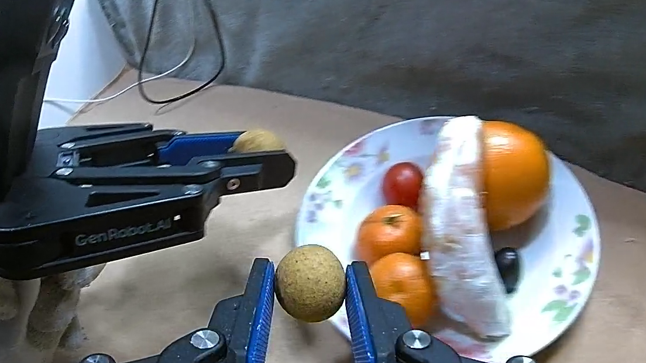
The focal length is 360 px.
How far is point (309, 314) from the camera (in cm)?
12.1
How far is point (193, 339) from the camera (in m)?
0.079
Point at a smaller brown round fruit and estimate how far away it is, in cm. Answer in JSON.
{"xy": [311, 276], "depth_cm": 12.2}
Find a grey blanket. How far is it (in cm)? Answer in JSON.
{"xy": [577, 23], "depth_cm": 15.9}
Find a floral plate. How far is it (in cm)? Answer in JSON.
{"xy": [558, 244], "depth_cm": 16.9}
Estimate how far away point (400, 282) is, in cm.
14.9
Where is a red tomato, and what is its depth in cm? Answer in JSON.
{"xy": [402, 181], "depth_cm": 21.7}
